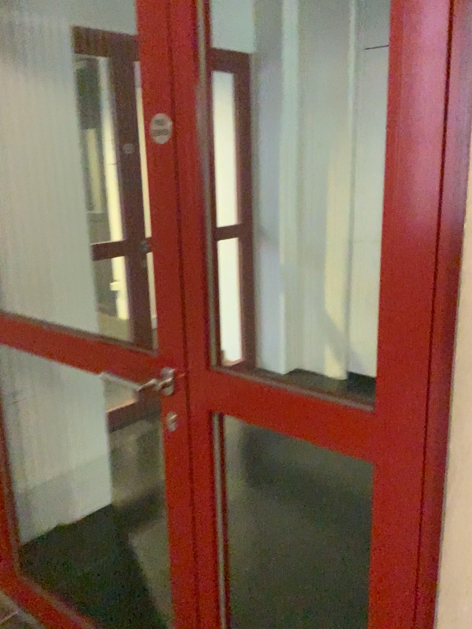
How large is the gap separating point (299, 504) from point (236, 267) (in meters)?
2.03

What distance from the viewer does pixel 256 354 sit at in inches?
182

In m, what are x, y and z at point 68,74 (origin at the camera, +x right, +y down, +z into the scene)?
(-0.66, -0.94, 2.42)

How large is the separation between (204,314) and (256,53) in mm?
3231

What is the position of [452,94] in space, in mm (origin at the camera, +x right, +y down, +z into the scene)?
(308, -314, 883)

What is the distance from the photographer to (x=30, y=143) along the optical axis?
7.63 ft

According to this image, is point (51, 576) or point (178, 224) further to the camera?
point (51, 576)

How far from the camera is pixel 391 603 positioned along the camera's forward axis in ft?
3.60

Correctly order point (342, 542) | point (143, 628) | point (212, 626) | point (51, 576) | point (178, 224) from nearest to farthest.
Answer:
point (178, 224) → point (212, 626) → point (143, 628) → point (51, 576) → point (342, 542)

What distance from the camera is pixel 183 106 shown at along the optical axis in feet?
3.87

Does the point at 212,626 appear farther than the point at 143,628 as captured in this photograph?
No

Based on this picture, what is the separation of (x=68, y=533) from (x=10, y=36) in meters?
1.98

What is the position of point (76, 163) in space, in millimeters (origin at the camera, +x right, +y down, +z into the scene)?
(-642, -608, 2484)

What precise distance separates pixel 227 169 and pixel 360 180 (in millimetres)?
912

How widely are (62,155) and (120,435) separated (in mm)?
1373

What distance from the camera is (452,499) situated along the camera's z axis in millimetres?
892

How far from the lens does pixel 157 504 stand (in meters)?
2.89

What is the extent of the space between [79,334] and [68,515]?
1.38m

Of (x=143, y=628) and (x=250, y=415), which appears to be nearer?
(x=250, y=415)

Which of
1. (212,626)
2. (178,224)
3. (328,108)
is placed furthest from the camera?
(328,108)

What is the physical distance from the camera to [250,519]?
2.68 meters

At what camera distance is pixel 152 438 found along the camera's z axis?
128 inches

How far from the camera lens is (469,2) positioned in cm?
83
